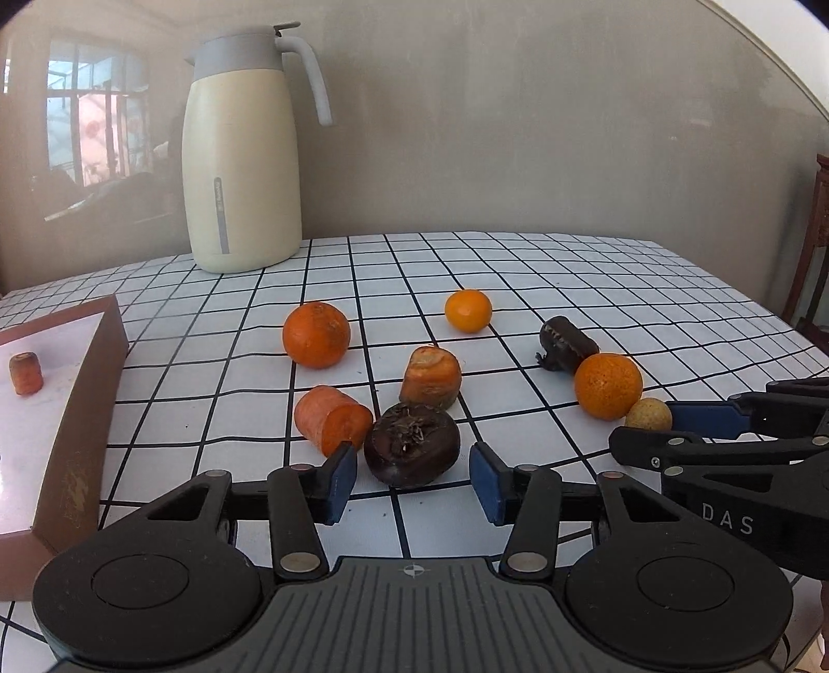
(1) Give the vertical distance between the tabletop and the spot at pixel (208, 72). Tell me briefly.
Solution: It's 217 mm up.
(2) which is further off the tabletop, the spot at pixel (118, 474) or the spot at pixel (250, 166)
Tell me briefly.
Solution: It's the spot at pixel (250, 166).
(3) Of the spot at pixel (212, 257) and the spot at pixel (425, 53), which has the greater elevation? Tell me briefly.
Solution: The spot at pixel (425, 53) is higher.
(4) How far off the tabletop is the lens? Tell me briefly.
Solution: The camera is at 135 mm.
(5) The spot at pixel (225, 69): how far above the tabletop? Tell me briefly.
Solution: It's 216 mm up.
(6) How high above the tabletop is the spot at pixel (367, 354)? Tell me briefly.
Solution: Its height is 0 mm.
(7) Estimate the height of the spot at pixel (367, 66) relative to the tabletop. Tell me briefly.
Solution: Its height is 226 mm.
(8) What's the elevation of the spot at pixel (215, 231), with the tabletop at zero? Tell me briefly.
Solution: It's 50 mm up.
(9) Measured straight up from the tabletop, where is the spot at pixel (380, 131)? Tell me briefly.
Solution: Its height is 135 mm.
